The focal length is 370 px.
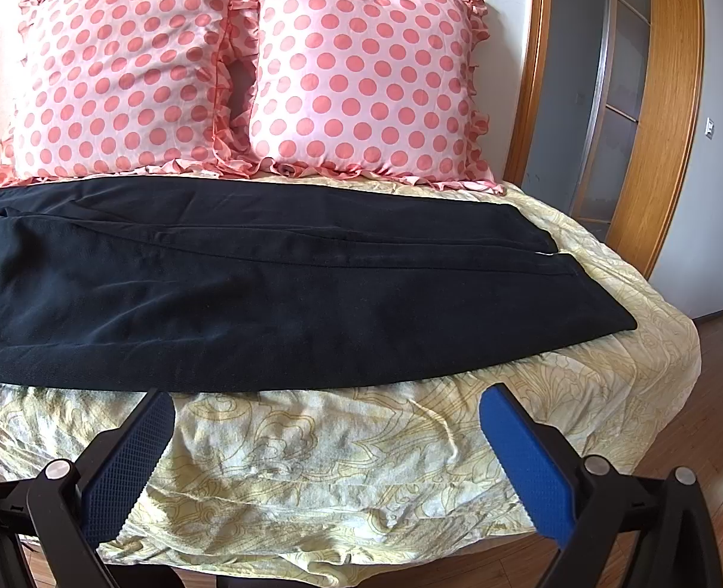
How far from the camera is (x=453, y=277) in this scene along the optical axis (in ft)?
1.034

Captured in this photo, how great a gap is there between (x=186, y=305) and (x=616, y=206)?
178.0 cm

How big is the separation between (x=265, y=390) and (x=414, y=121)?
1.627ft

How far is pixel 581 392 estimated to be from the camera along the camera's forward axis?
0.226 meters

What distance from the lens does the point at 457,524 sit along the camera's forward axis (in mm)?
276

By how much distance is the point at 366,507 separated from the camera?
8.32 inches

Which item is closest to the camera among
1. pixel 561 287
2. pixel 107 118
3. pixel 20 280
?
pixel 20 280

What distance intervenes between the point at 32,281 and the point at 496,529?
48.9 cm

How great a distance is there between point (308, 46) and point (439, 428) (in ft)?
1.773

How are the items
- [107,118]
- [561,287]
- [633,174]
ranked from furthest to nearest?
1. [633,174]
2. [107,118]
3. [561,287]

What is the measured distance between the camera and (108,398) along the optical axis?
0.157m

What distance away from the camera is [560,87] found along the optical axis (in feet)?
4.356

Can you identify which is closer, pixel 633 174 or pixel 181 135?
pixel 181 135

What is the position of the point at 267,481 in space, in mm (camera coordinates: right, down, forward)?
(-51, 107, 185)

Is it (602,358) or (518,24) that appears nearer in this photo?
(602,358)

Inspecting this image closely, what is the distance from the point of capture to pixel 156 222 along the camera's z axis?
33.9cm

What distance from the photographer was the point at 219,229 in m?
0.313

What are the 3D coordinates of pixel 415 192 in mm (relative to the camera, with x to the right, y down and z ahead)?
(84, -154, 544)

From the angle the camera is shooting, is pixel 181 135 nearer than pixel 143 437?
No

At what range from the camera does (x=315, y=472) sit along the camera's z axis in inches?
7.42

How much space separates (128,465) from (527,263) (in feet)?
1.225

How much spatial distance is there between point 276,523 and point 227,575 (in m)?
0.145

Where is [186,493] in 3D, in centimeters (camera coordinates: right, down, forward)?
(-9.5, 11.3, 16.6)
